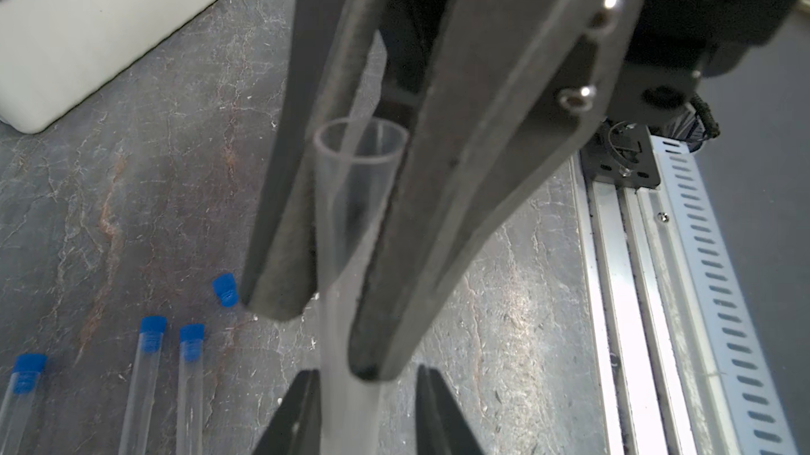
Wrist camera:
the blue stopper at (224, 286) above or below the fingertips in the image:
Above
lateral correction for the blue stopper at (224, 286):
Left 10.7 cm
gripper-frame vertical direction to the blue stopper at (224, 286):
Down
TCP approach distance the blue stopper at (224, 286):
16.1 cm
